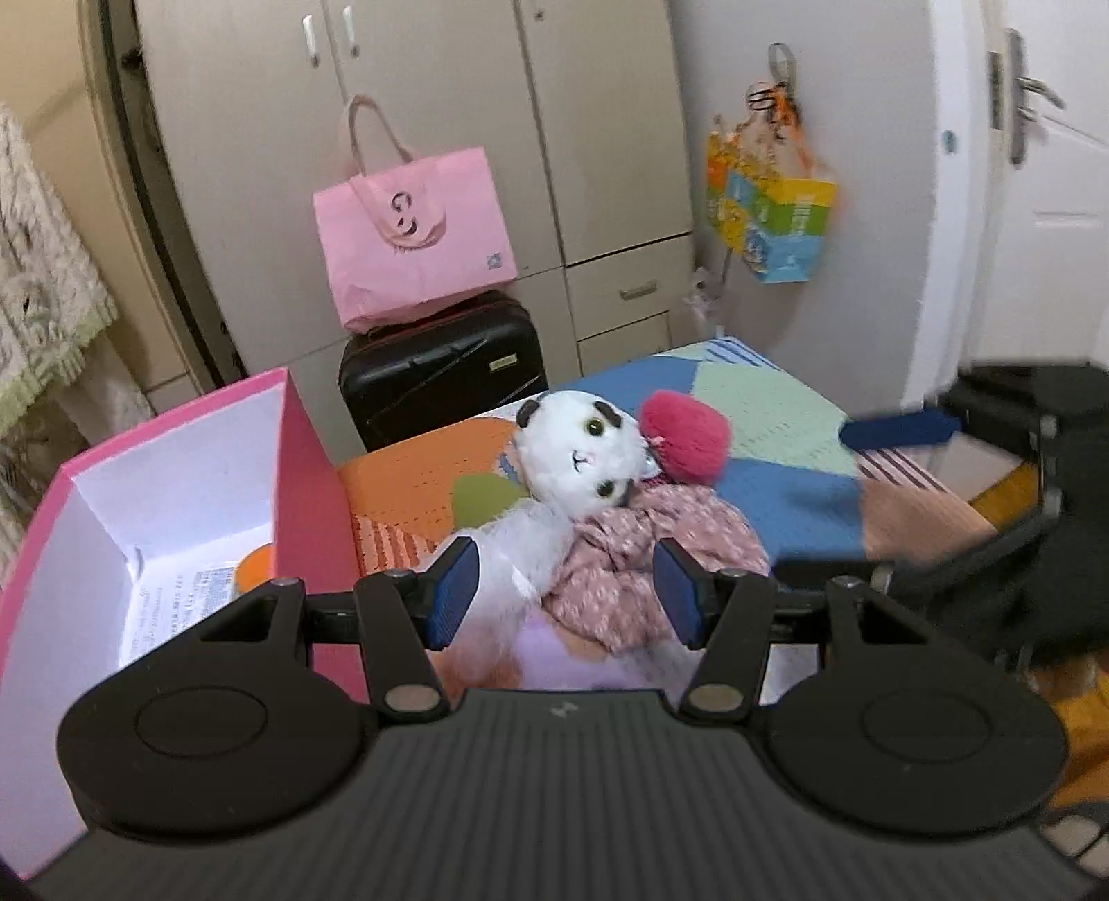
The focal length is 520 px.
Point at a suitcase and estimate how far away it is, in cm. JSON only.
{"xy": [441, 370], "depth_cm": 84.3}
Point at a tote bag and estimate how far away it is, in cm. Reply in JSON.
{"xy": [414, 239], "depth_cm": 81.6}
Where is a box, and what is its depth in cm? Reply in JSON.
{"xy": [140, 533], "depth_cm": 28.7}
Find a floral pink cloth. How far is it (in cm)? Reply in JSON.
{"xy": [602, 595], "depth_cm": 22.8}
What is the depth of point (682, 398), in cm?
31.7
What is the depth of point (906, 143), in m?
0.52
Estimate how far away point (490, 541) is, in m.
0.23
